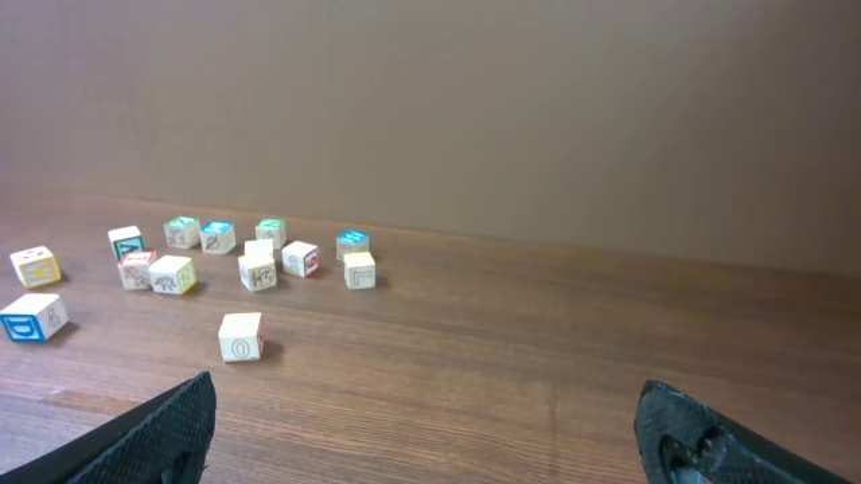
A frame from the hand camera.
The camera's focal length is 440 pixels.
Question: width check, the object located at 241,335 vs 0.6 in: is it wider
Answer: yes

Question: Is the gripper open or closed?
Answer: The gripper is open.

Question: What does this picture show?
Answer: It shows a group of white letter blocks with coloured markings on a brown wooden surface, with two dark gripper fingers in the foreground.

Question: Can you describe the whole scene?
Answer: Small white cubes with letters and coloured borders are scattered over the left side of a brown wood-grain surface, while the right side is empty. A plain greyish-brown wall or panel stands behind them. Two dark fingertips poke in at the bottom left and bottom right.

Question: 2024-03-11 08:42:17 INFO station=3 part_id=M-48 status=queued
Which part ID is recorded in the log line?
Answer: M-48

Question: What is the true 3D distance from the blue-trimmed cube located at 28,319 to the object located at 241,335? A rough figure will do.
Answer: about 7 in

